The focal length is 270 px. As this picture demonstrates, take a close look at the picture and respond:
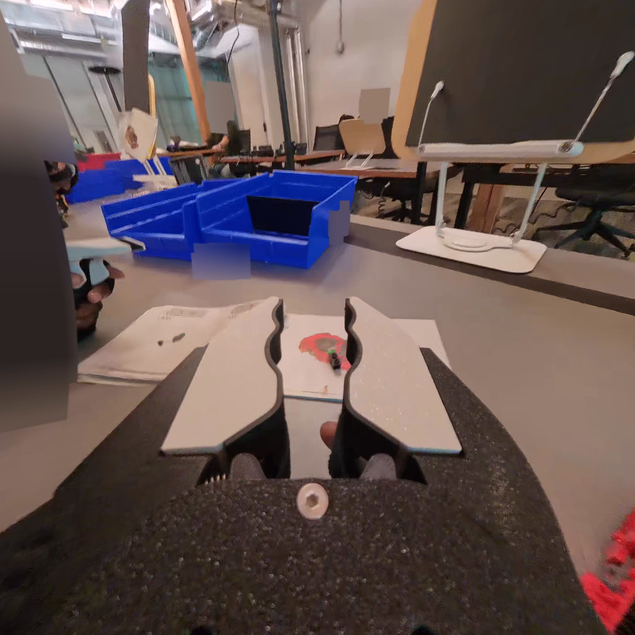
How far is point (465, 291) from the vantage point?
14.44 inches

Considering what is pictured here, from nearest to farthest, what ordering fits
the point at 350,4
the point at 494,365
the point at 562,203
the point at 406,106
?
1. the point at 494,365
2. the point at 406,106
3. the point at 562,203
4. the point at 350,4

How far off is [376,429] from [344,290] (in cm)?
33.1

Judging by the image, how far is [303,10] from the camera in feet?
14.92

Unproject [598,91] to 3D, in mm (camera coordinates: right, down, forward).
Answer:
(330, -266, 313)

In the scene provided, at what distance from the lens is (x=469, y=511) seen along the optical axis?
0.171 ft

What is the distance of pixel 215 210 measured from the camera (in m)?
0.49

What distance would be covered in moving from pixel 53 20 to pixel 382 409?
23.483 feet

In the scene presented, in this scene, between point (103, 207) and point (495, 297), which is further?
point (103, 207)

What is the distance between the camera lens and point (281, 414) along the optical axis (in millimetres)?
76

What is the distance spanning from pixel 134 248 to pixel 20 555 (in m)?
0.25

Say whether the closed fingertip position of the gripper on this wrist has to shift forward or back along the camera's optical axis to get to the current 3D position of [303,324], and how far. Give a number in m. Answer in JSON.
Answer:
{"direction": "forward", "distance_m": 0.177}

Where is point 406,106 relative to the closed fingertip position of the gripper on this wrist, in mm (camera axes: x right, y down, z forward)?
(156, -359, 319)

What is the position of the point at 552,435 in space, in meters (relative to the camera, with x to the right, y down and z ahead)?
(0.169, 0.085, 0.192)

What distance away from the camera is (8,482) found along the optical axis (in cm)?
18.4

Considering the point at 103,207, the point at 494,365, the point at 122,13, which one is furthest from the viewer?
the point at 122,13

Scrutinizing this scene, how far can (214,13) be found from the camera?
405.5 centimetres

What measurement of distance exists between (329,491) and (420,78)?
601 millimetres

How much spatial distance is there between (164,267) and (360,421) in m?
0.54

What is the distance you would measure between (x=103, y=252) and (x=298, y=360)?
217mm

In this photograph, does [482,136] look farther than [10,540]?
Yes

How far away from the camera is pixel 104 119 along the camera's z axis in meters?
4.63

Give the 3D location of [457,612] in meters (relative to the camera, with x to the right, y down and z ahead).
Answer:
(0.020, 0.042, 0.038)

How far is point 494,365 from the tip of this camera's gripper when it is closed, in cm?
20.7

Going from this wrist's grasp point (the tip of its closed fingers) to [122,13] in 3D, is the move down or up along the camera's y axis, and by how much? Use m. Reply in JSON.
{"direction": "up", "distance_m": 1.044}

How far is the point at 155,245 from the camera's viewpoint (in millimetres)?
499

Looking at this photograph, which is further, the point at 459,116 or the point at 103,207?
the point at 103,207
